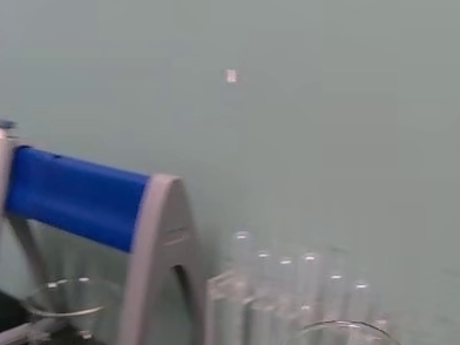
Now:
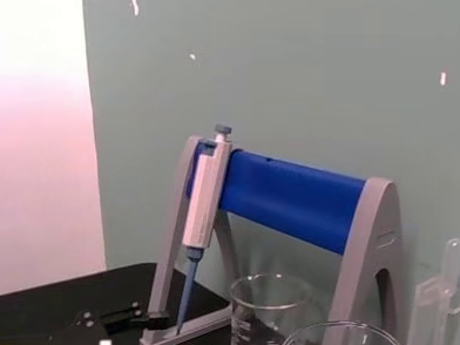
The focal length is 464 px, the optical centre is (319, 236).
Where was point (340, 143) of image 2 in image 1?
[143, 140]
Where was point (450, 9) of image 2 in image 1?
[231, 10]
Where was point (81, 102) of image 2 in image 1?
out of view
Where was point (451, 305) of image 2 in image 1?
[243, 297]
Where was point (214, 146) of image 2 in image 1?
out of view
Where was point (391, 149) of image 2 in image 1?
[190, 146]
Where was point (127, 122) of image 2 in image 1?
out of view
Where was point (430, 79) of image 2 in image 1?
[219, 76]
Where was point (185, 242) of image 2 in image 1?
out of view
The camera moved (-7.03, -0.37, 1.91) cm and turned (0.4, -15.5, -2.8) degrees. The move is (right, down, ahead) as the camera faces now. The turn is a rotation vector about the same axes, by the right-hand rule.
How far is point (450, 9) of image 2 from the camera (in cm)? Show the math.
In image 1: (231, 10)
Lens distortion: small
Corrected for the turn = (231, 10) rotated by (-0.4, 15.5, 2.8) degrees = (369, 16)
Disparity in x = 369 - 450 = -81 px
Pixels from centre = 369 - 319 = 50 px
Depth = (focal length × move right - pixels from centre × move ahead) / disparity = (464 × (-7.03) - 50 × 1.91) / (-81) = (-3261.92 - 95.5) / (-81) = -3357.42 / (-81) = 41.4 cm
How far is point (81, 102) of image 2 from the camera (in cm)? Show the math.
In image 1: out of view, so can't triangulate
Estimated depth ≈ 97.6 cm
